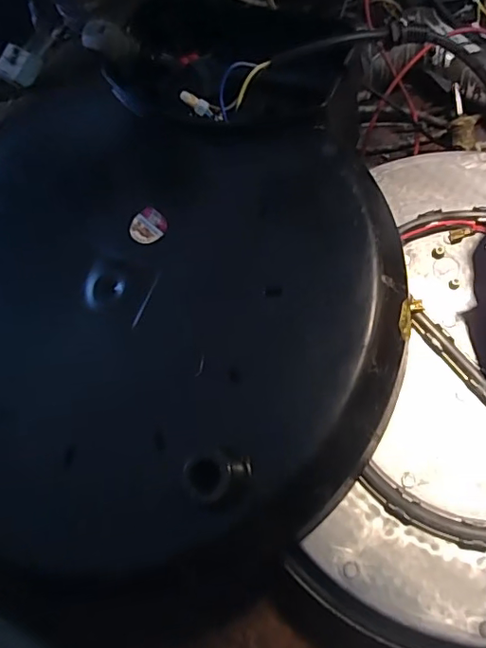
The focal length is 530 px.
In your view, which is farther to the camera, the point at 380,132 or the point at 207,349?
the point at 380,132

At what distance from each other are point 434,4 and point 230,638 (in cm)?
52.2

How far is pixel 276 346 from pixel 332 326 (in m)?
0.032

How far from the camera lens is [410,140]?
0.446 meters

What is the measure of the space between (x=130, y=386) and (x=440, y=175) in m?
0.248

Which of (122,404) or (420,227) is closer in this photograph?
(122,404)

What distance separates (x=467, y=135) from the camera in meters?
0.415

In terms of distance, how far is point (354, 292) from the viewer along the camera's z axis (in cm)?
27.4

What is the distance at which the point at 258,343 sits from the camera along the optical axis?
11.18 inches

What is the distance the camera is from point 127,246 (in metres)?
0.332

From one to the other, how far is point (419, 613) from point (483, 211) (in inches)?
9.64

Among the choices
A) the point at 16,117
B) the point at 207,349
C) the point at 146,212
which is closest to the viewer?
the point at 207,349

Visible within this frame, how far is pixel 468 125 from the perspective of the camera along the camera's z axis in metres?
0.414

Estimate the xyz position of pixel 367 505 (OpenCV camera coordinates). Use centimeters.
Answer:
(7.2, 10.2, 29.6)

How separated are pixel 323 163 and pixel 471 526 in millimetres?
221

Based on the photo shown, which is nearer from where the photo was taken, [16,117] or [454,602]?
[454,602]

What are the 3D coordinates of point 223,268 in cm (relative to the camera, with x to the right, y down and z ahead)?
(-0.9, -3.2, 30.5)

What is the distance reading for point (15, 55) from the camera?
0.467 meters

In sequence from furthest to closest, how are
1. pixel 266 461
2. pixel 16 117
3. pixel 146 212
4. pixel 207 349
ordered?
pixel 16 117 > pixel 146 212 > pixel 207 349 > pixel 266 461

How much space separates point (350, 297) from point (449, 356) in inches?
3.28

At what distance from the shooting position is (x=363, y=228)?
283 millimetres

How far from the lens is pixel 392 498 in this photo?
0.951ft

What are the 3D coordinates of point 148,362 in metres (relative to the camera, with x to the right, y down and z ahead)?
(-0.050, 0.021, 0.300)
